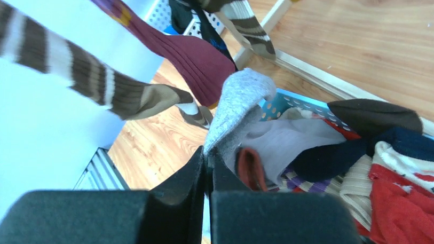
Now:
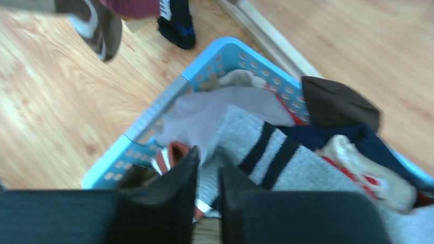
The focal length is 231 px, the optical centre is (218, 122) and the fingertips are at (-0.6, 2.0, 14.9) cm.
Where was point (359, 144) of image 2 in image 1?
[396, 146]
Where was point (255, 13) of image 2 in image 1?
[294, 60]
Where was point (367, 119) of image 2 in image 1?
[399, 121]
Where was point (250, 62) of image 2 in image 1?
[294, 101]
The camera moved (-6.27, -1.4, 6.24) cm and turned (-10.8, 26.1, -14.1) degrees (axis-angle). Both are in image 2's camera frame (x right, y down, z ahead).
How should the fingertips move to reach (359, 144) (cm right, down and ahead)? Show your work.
Match in image 1: (396, 146)
Lens distortion: small
Corrected for the turn = (396, 146) rotated by (10.8, -26.1, 14.1) degrees = (261, 124)
Parallax in x = 261 - 359 = -98 px
Pixels from centre = 261 - 218 = 43 px
Depth = (focal length × move right - pixels from centre × move ahead) / parallax = (231 × (-6.27) - 43 × 6.24) / (-98) = (-1448.37 - 268.32) / (-98) = -1716.69 / (-98) = 17.5 cm
Right of the camera ≈ 10.8 cm
Down from the camera ≈ 1.8 cm
From the fingertips = (right, down, depth) - fingertips = (10.8, 1.8, 17.5) - (-0.6, 2.0, 14.9) = (11.4, -0.2, 2.6) cm
Would closing now pinch that exact spot? no
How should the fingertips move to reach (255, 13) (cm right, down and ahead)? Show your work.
Match in image 1: (294, 60)
Lens distortion: small
Corrected for the turn = (294, 60) rotated by (10.8, -26.1, 14.1) degrees = (206, 23)
Parallax in x = 206 - 255 = -49 px
Pixels from centre = 206 - 218 = -12 px
Depth = (focal length × move right - pixels from centre × move ahead) / parallax = (231 × (-6.27) - (-12) × 6.24) / (-49) = (-1448.37 - (-74.88)) / (-49) = -1373.49 / (-49) = 28.0 cm
Right of the camera = (x - centre x) × depth / focal length = (255 - 218) × 28.0 / 231 = 4.5 cm
Down from the camera = (y - centre y) × depth / focal length = (13 - 122) × 28.0 / 231 = -13.2 cm
From the fingertips = (right, down, depth) - fingertips = (4.5, -13.2, 28.0) - (-0.6, 2.0, 14.9) = (5.1, -15.2, 13.1) cm
Would closing now pinch that exact spot? no
